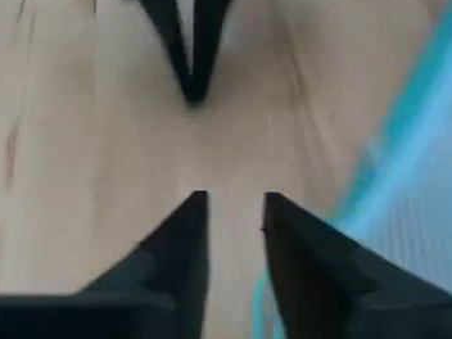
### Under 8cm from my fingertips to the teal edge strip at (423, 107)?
Nope

